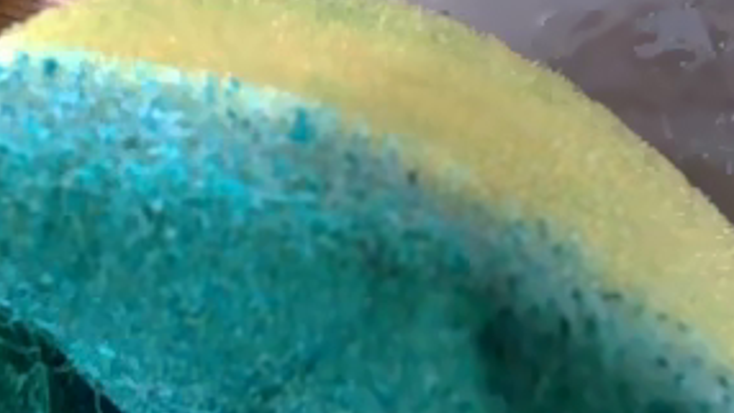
Estimate depth: point (725, 191). Give it in centimeters. Use a full sentence. -> From the look of it, point (725, 191) is 17.3 cm from the camera.
how about point (671, 57), is it farther than 34 cm from the camera
(yes/no) -> no
I'd like the distance from the camera to point (573, 65). Give it in centimeters. Tell me briefly. -> The picture puts point (573, 65) at a depth of 16.4 cm.
What's the camera depth reading for point (627, 85) in centimeters? Tell me briefly. -> The depth of point (627, 85) is 16.5 cm.
How far away from the viewer does point (683, 111) sit in centimeters? Tell me briefly. -> The picture puts point (683, 111) at a depth of 16.7 cm.
Tell me the distance between point (671, 57) and point (627, 85). Give it in centimeters. Tell me briefly. -> The Euclidean distance from point (671, 57) to point (627, 85) measures 0.9 cm.
